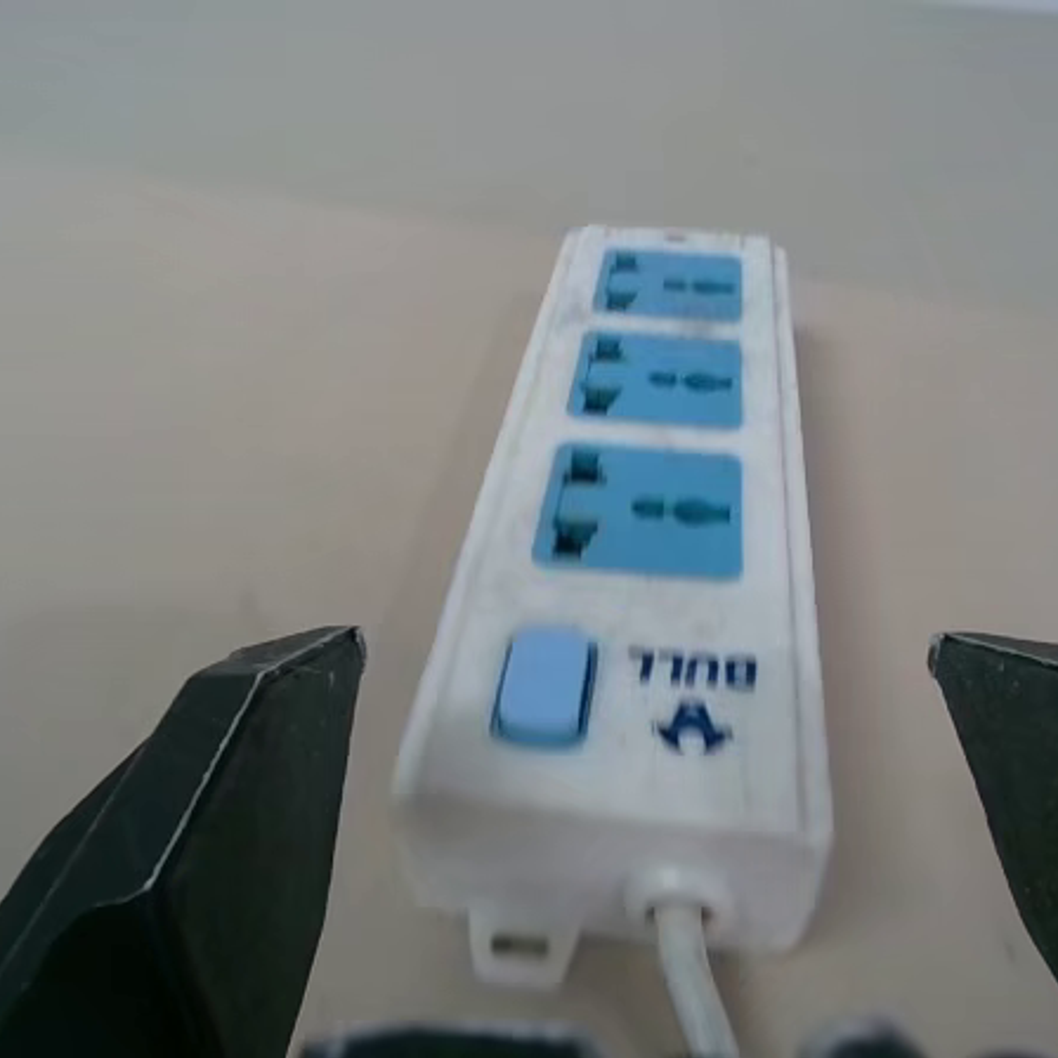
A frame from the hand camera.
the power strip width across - 58 mm
